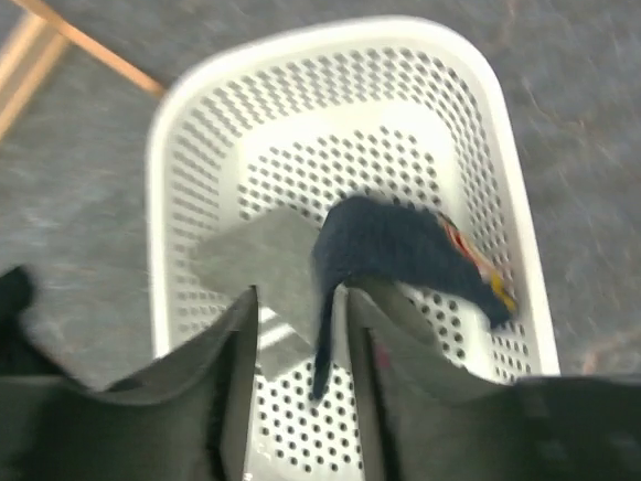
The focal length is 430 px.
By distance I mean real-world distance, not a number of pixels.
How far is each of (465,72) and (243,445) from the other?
26.0cm

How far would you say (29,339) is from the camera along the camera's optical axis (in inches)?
15.56

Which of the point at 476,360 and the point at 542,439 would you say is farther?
the point at 476,360

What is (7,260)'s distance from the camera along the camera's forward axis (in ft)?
1.360

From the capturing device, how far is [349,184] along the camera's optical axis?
1.184 ft

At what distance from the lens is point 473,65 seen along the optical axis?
27.3 centimetres

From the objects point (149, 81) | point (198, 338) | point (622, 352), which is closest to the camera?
point (198, 338)

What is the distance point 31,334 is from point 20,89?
240mm

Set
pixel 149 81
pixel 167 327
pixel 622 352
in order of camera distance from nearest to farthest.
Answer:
pixel 167 327 < pixel 622 352 < pixel 149 81

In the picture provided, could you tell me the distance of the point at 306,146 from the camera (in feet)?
1.217

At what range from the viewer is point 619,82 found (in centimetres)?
34.1

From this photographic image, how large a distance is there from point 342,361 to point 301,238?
0.101 m

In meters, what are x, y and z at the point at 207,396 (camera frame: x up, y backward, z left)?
(-0.026, -0.072, 0.019)

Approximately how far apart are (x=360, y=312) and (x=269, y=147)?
0.281 metres

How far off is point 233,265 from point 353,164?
129 mm

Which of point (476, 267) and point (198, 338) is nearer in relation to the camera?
point (198, 338)

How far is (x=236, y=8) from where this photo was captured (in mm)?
408

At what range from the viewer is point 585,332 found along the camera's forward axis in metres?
0.321

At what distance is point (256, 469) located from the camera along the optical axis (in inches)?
13.07

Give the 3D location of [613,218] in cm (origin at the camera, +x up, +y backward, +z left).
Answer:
(1.6, -32.8, -22.1)

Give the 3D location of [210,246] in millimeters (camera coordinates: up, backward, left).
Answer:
(-5, -331, 85)

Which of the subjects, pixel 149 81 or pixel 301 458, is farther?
pixel 149 81

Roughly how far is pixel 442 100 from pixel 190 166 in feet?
0.652
